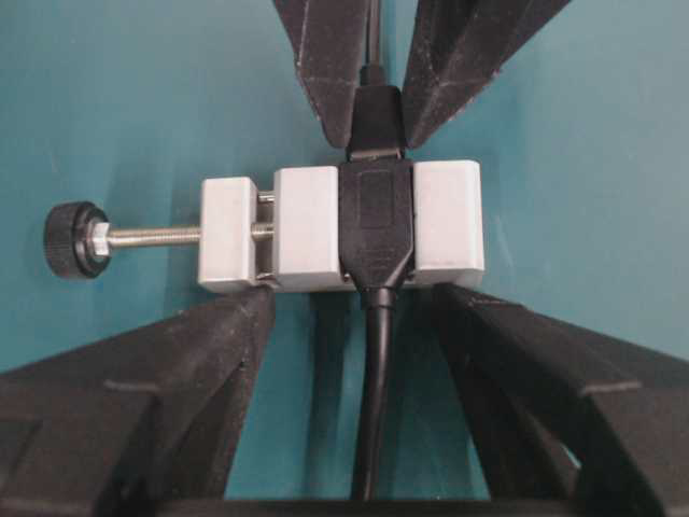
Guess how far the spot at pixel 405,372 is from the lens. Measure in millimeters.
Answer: 157 millimeters
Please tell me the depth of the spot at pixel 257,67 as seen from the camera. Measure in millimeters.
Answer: 179 millimeters
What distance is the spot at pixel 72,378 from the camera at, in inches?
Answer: 3.2 inches
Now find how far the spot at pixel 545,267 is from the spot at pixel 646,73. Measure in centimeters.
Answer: 5.5 centimeters
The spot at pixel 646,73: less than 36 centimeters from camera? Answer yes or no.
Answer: yes
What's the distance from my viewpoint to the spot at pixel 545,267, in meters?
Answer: 0.159 meters
